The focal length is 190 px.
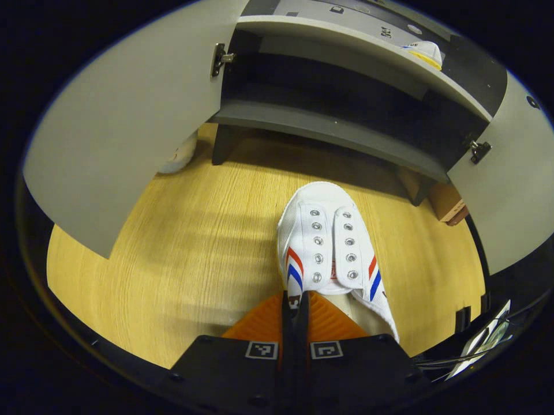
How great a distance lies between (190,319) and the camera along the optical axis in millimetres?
188

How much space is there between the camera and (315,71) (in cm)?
35.0

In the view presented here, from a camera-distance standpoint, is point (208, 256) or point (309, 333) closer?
point (309, 333)

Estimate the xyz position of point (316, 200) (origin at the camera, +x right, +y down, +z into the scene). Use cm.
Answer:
(3.8, -0.7, 17.6)

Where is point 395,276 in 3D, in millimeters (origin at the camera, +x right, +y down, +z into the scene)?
(218, 148, 269)

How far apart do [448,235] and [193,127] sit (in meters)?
0.661

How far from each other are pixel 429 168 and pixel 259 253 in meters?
0.363

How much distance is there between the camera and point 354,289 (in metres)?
0.125

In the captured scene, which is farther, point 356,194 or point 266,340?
point 356,194

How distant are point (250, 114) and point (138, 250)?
0.303 m

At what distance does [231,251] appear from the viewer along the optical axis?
0.261 meters

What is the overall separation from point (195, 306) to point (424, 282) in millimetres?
427

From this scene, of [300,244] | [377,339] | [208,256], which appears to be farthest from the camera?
[208,256]

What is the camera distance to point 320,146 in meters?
0.477

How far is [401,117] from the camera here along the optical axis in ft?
1.362

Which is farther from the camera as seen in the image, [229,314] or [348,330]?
[229,314]

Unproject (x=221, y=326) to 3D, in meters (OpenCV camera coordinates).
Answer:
(-0.079, 0.179, 0.191)

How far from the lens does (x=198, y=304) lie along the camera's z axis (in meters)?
0.204

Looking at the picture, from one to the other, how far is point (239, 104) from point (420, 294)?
54.4 cm

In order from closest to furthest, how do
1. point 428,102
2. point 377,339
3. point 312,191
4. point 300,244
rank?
point 377,339 → point 300,244 → point 312,191 → point 428,102

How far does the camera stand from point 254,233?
28.6cm

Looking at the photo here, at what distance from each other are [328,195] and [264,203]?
0.162 meters

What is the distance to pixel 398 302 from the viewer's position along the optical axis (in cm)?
23.6
